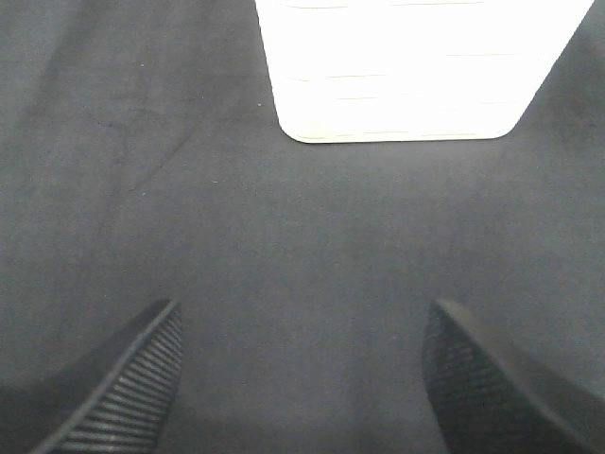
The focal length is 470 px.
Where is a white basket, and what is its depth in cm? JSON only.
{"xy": [417, 75], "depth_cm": 35.1}
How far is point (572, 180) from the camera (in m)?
0.400
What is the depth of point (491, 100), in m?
0.379
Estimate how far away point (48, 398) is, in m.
0.073
